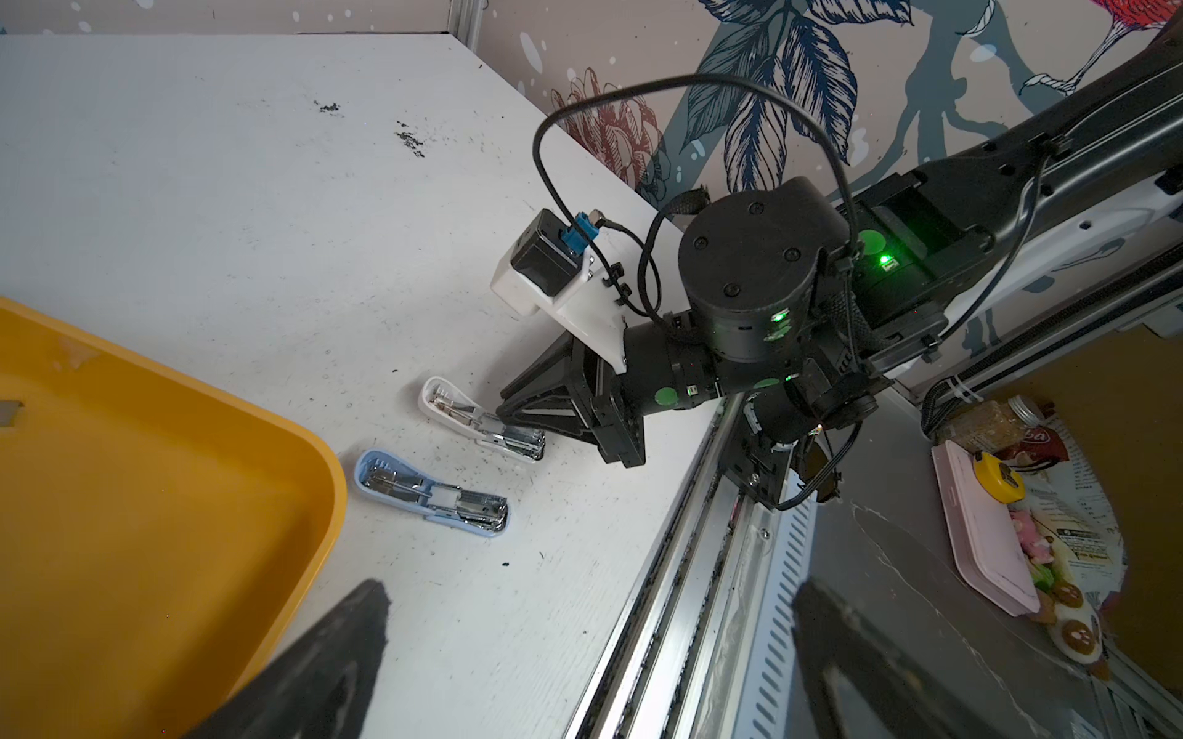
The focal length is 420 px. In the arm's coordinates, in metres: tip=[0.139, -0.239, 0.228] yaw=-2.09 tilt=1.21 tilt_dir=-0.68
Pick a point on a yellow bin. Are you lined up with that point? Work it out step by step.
Yellow bin: at (174, 499)
Spot straight below the gripper: (440, 689)
Error right in the picture: about -0.170 m
Error up in the picture: about 0.080 m
Picture right, in the arm's axes = (cos(yaw), sin(yaw)) = (cos(-2.09), sin(-2.09)) = (-0.496, -0.868)
Picture up, in the arm's axes = (-sin(yaw), cos(yaw)) = (0.868, -0.496)
Move = error right * picture right + error up * picture up = -0.170 * (-0.496, -0.868) + 0.080 * (0.868, -0.496) = (0.154, 0.108) m
New position = tip + move = (0.139, -0.239) + (0.154, 0.108) = (0.293, -0.131) m
Distance to move = sqrt(0.154^2 + 0.108^2) = 0.188 m
Lined up (within 0.02 m)? 0.188 >= 0.02, so no
